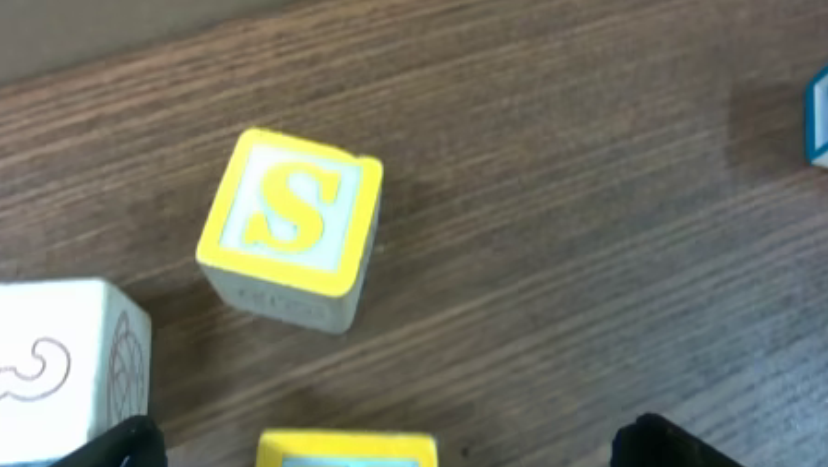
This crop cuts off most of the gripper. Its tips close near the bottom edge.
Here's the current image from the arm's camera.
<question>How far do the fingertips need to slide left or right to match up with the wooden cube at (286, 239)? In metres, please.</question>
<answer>left: 0.021</answer>
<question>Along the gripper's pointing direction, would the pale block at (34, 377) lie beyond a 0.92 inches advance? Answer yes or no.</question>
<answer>No.</answer>
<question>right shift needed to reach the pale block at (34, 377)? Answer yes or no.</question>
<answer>No.</answer>
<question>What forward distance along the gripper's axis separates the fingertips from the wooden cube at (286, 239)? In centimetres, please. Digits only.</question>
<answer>3.1</answer>
